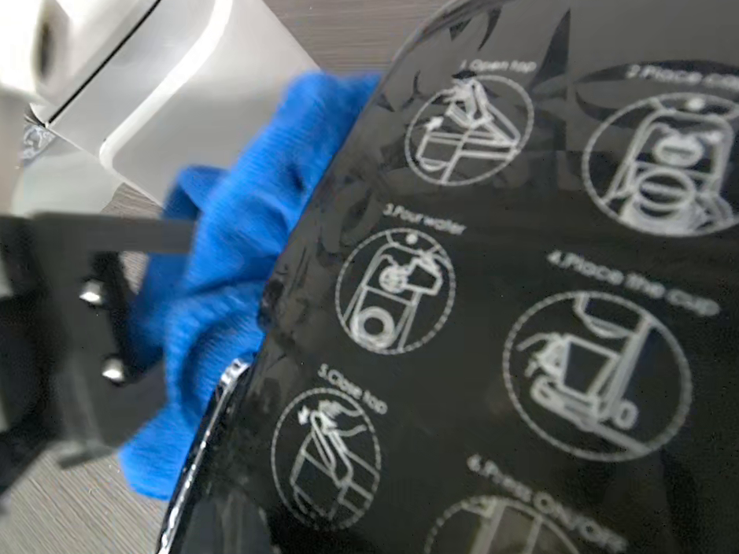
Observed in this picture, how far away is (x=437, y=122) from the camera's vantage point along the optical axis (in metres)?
0.114

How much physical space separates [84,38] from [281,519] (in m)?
0.200

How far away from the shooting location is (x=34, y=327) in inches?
4.87

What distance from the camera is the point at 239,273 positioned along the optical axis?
0.146 m

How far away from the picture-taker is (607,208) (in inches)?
3.84

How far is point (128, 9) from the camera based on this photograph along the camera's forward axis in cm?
19.6

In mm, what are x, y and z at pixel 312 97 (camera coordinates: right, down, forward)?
(-17, -47, 146)

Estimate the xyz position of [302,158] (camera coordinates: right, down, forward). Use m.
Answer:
(-0.019, -0.030, 0.143)

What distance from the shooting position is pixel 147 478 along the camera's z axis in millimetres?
153

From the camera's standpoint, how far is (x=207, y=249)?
0.476 feet

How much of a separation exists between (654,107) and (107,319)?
12.6cm

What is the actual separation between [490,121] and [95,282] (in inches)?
4.05

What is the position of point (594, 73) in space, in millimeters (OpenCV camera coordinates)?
(39, -35, 108)

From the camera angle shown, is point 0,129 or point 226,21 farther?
point 226,21

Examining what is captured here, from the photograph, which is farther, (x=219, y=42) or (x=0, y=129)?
(x=219, y=42)

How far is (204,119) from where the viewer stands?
0.245 meters

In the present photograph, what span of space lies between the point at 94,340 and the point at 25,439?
0.028 metres

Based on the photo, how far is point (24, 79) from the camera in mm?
134

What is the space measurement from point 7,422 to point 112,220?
0.054 m

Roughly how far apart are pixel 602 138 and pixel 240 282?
90mm
